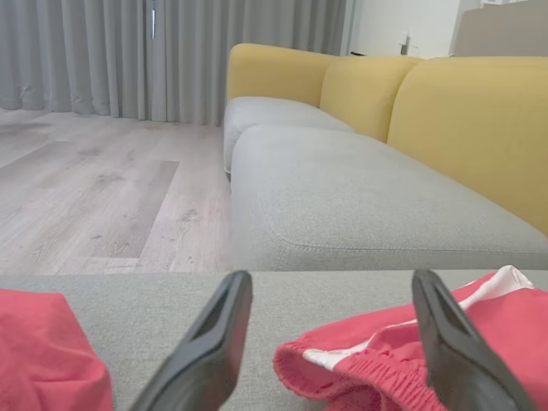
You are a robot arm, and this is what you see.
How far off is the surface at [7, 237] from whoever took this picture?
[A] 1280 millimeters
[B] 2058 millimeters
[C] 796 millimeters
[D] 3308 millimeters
A
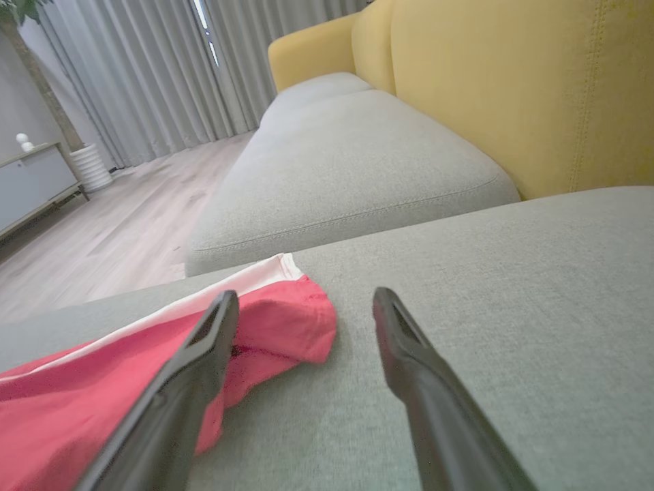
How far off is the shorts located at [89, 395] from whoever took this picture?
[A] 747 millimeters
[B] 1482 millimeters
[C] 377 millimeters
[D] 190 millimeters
D
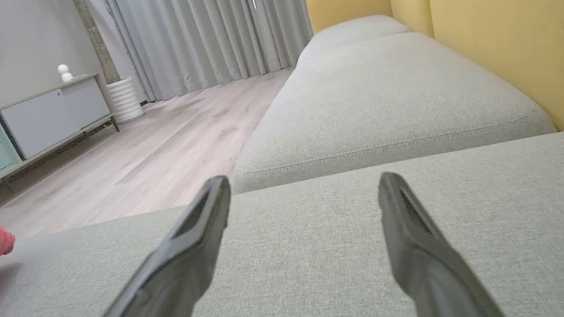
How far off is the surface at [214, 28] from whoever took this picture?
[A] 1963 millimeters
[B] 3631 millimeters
B
